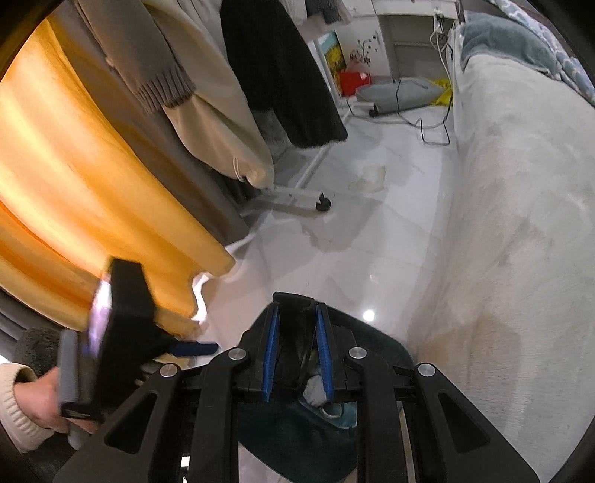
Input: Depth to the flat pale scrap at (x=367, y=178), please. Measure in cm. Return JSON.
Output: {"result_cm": 75}
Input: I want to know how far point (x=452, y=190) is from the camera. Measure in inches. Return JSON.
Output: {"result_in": 24}
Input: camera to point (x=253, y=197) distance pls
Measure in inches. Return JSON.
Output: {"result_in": 33}
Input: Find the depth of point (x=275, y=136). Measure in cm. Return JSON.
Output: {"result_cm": 66}
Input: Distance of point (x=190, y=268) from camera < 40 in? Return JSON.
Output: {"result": true}
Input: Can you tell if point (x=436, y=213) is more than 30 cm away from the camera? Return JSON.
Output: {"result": true}
